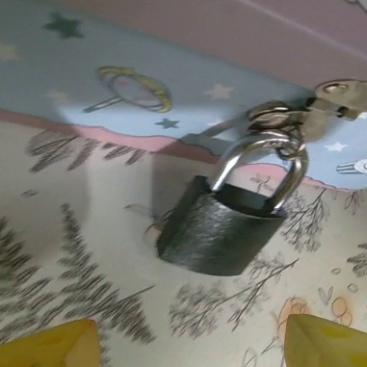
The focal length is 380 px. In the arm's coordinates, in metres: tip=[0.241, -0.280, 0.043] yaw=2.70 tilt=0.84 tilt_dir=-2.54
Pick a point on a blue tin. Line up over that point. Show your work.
Blue tin: at (67, 74)
Spot straight below the gripper: (150, 328)
Gap right in the picture ~ -0.035 m
Gap up in the picture ~ 0.058 m
Picture right, in the arm's axes = (cos(yaw), sin(yaw)) = (cos(2.70), sin(2.70)) = (-0.904, 0.427)
Picture up, in the arm's axes = (-sin(yaw), cos(yaw)) = (-0.427, -0.904)
Move = gap right * picture right + gap up * picture up = -0.035 * (-0.904, 0.427) + 0.058 * (-0.427, -0.904) = (0.007, -0.067) m
Goal = tip + move = (0.241, -0.280) + (0.007, -0.067) = (0.248, -0.347) m
Distance to move = sqrt(0.007**2 + (-0.067)**2) = 0.067 m
Lined up before the move (within 0.02 m)? 0.067 >= 0.02, so no
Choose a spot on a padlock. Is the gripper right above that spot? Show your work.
Padlock: at (222, 226)
Spot straight below the gripper: (150, 328)
Gap right in the picture ~ 0.008 m
Gap up in the picture ~ 0.027 m
Picture right, in the arm's axes = (cos(yaw), sin(yaw)) = (cos(2.70), sin(2.70)) = (-0.904, 0.427)
Picture up, in the arm's axes = (-sin(yaw), cos(yaw)) = (-0.427, -0.904)
Move = gap right * picture right + gap up * picture up = 0.008 * (-0.904, 0.427) + 0.027 * (-0.427, -0.904) = (-0.019, -0.021) m
Goal = tip + move = (0.241, -0.280) + (-0.019, -0.021) = (0.222, -0.301) m
Distance to move = sqrt((-0.019)**2 + (-0.021)**2) = 0.028 m
Lined up (within 0.02 m)? 0.028 >= 0.02, so no
